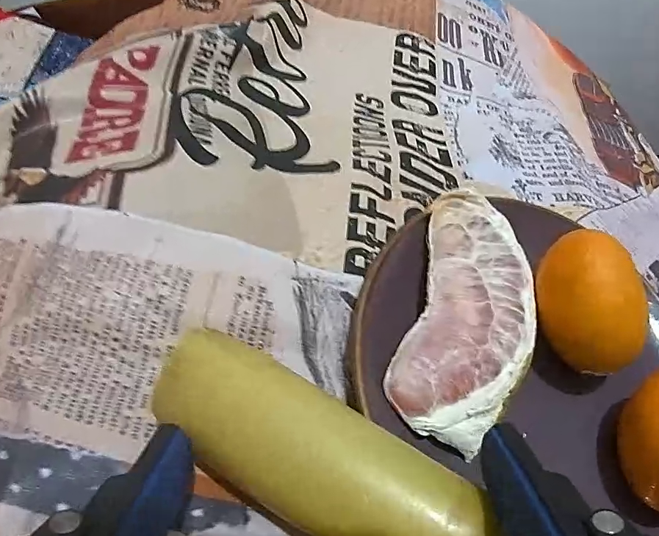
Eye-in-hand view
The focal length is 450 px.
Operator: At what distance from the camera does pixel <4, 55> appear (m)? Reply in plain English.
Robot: The distance between the lens and pixel <4, 55> is 0.551 m.
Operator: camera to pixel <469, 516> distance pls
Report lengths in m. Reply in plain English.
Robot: The distance between the lens and pixel <469, 516> is 0.094 m.
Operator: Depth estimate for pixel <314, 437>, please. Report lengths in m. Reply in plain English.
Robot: From where the picture was taken, pixel <314, 437> is about 0.107 m away.
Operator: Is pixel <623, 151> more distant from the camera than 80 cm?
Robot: No
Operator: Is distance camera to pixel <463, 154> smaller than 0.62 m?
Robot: Yes
